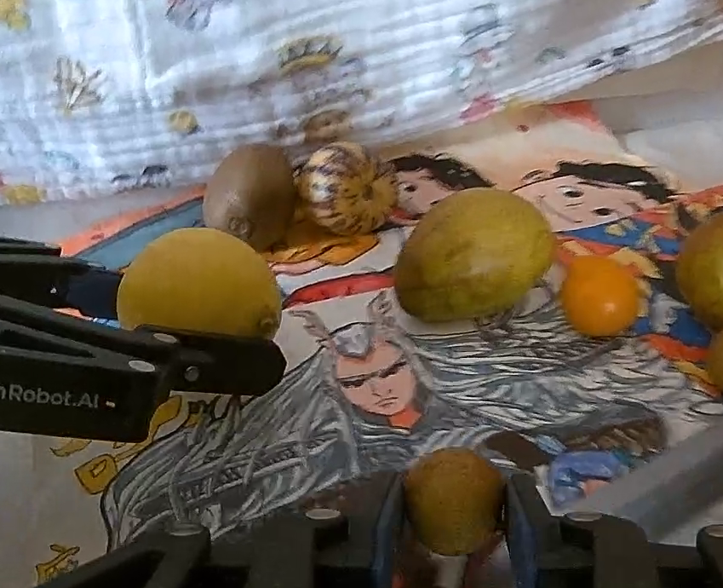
- Depth ordering question: point (220, 198) in front of point (657, 565) relative to the camera? (yes/no)
- No.
- Checking: how far is point (496, 192) from my camera right now?
- 27cm.
- For point (378, 446) and point (706, 106), which is farther from the camera?
- Point (706, 106).
- Point (358, 232) closer than 80cm to the lens? (yes/no)
- Yes.
- What distance is point (191, 295) from the camera at?
- 21cm.
